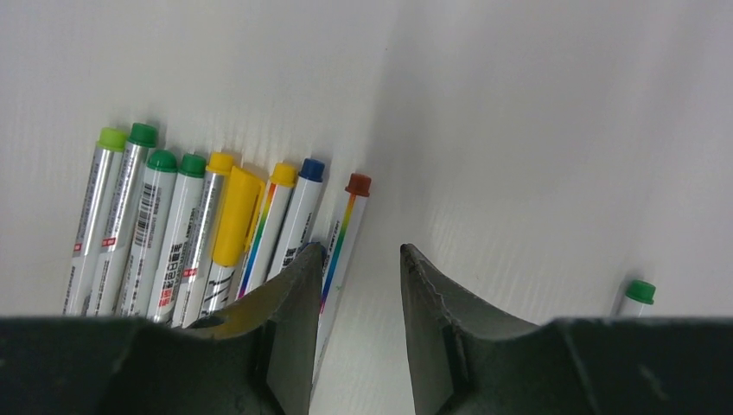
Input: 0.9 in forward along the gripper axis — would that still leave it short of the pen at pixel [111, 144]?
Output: Yes.
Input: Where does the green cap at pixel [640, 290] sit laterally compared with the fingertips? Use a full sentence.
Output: The off-center distance of the green cap at pixel [640, 290] from the gripper centerline is 5.0 in to the right.
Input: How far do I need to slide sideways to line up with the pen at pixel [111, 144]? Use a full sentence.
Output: The lateral offset of the pen at pixel [111, 144] from the gripper fingertips is 4.0 in to the left.
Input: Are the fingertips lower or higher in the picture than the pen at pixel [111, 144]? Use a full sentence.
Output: The fingertips are lower in the picture.
